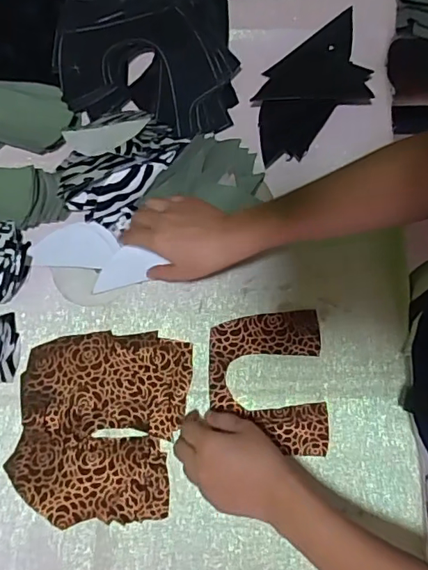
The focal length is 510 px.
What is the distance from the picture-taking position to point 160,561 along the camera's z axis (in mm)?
519

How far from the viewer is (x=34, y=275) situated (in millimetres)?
585

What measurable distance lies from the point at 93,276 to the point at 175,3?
0.359m

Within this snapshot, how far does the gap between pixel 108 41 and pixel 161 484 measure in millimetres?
513

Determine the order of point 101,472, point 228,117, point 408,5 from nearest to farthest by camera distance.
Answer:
point 101,472 → point 228,117 → point 408,5

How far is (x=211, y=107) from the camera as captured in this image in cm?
61.6

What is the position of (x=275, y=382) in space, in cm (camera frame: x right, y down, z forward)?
(6.6, 10.2, 54.8)

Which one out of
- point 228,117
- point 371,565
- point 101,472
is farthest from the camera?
point 228,117

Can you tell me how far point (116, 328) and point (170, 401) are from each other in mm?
99

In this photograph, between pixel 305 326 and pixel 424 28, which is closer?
pixel 305 326

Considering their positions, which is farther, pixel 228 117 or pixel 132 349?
pixel 228 117

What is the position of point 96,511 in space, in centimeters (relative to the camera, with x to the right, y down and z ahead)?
(-11.3, 21.9, 52.1)

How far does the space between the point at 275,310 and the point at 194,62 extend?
1.067 feet

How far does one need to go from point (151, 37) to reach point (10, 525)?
0.565 m

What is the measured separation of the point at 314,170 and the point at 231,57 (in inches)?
6.85

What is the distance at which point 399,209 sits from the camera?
417 mm

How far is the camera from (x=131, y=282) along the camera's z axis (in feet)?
1.894

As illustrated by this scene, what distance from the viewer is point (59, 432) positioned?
0.537m

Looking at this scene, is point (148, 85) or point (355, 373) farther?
point (148, 85)

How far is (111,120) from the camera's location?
59.3cm

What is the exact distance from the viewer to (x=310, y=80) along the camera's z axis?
0.595m

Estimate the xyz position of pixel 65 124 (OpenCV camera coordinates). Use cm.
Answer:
(-17.8, -19.4, 60.5)

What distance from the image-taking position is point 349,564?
0.384 metres
